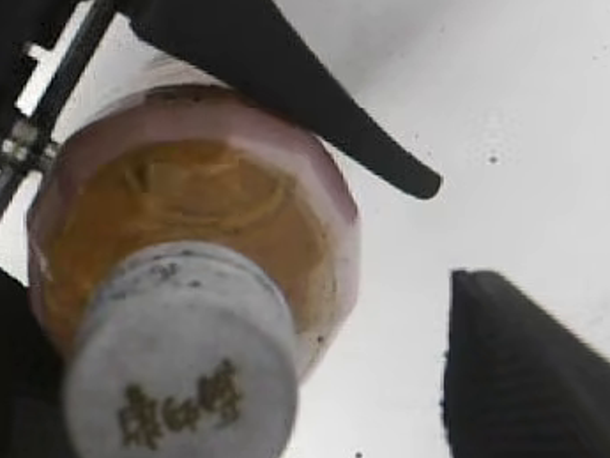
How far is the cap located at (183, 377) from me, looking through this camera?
10.1 centimetres.

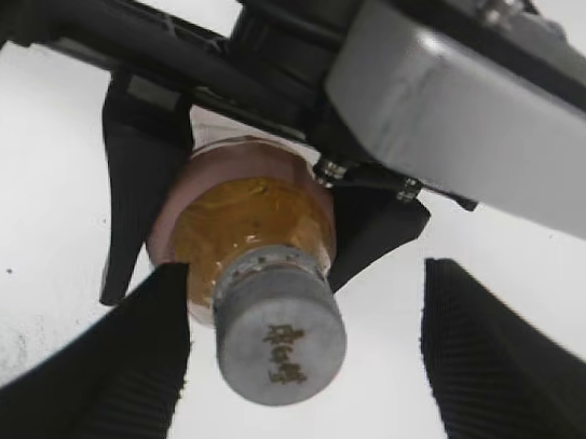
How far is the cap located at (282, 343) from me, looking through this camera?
11.9 centimetres.

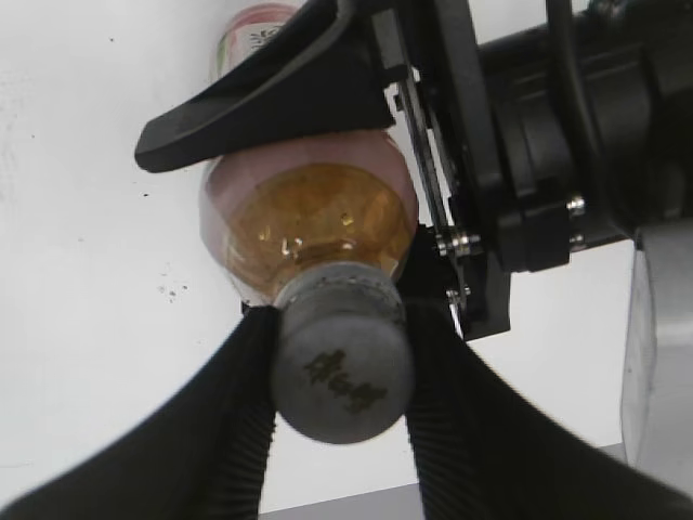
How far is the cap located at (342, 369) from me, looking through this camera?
10.2 centimetres.

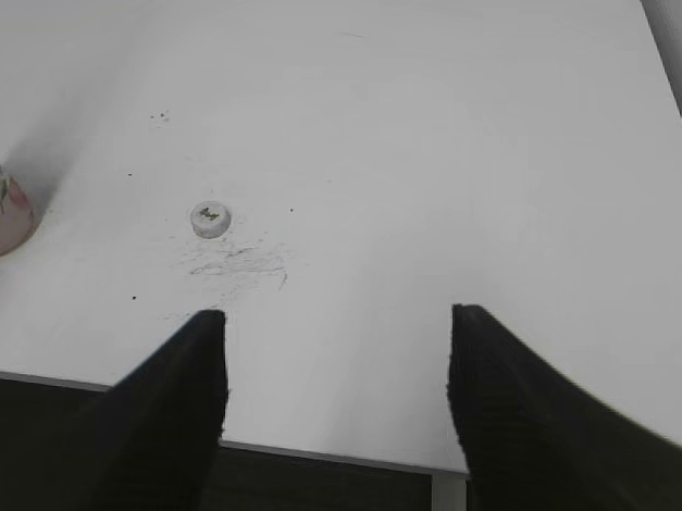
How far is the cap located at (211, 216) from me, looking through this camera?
42.6 centimetres.

